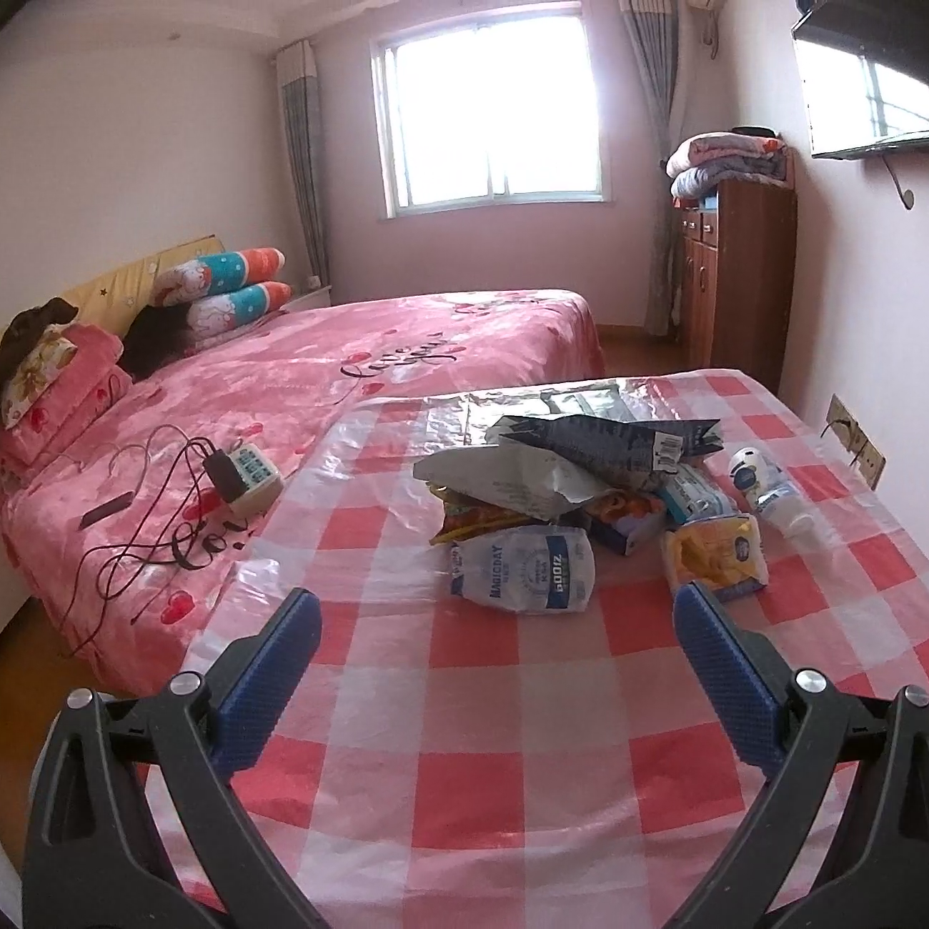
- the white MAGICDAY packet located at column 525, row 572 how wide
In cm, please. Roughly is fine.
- Roughly 6 centimeters.
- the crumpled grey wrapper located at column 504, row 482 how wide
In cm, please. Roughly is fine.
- Roughly 5 centimeters.
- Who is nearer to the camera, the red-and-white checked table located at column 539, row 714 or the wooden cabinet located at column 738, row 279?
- The red-and-white checked table.
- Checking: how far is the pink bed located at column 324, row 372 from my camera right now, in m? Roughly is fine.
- 1.02 meters, roughly.
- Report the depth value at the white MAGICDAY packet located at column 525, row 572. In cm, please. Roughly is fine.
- It's roughly 27 centimeters from the lens.
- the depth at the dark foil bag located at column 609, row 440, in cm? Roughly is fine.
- The dark foil bag located at column 609, row 440 sits about 29 centimeters away.
